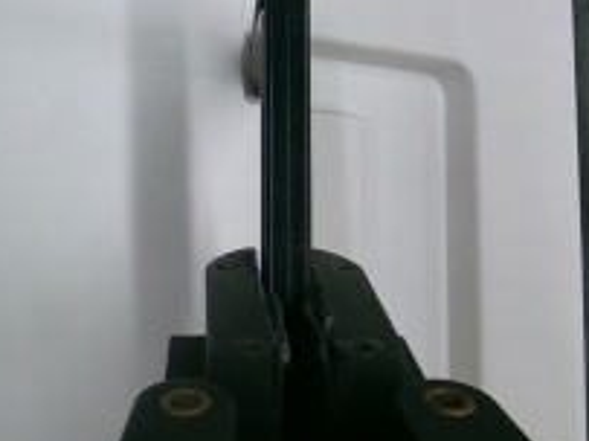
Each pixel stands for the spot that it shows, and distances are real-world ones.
how far is it the point at 1,233 to the point at 71,213
0.019 m
Report the depth value at the point at 1,233.
0.162 m
How far apart, point to point, are the point at 117,198 and the point at 187,88?
0.039 m
The point at 364,297 to the point at 587,149, how far?
1.478 m
